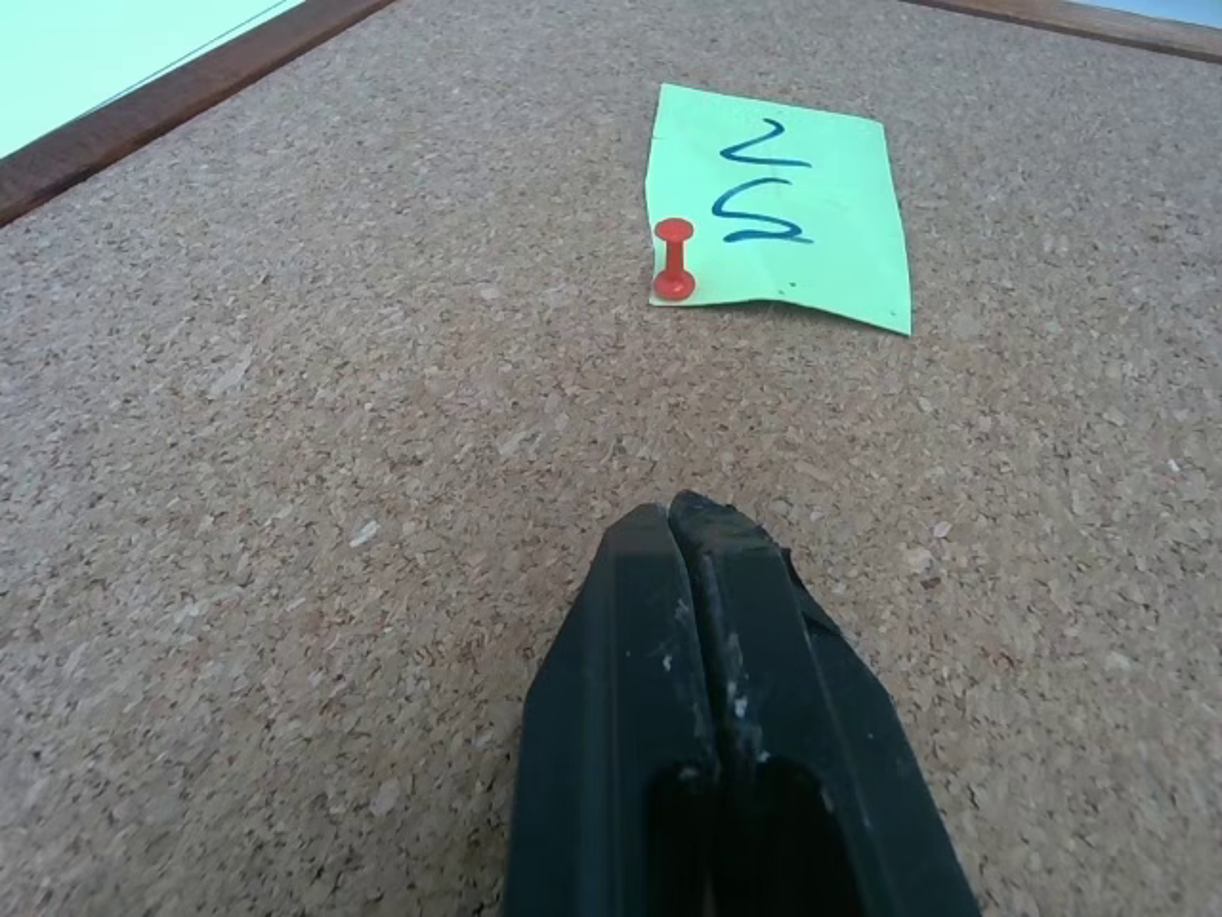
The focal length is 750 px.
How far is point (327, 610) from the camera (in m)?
0.098
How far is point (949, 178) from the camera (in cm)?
16.5
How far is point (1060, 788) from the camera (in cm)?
8.6
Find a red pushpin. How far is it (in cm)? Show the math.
Pixel: (673, 260)
Edges: (674, 218), (674, 300)
Span in the image = 300 - 218 = 82 px
Real span ~ 1.4 cm
Depth = focal length * real span / span in the image = 750 * 1.4 / 82 = 12.8 cm
